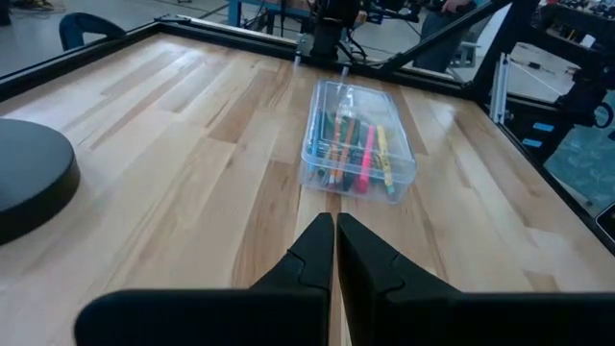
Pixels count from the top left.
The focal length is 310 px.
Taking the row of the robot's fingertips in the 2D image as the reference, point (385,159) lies above it.
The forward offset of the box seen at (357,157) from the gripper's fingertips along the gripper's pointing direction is 21.3 centimeters.
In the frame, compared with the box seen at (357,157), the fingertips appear lower.
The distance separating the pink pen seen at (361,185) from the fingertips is 23.0 centimeters.
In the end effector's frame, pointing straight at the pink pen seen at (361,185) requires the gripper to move down.
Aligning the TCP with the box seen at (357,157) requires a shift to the right.
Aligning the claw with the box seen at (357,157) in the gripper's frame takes 3.9 centimeters to the right and 3.6 centimeters down.
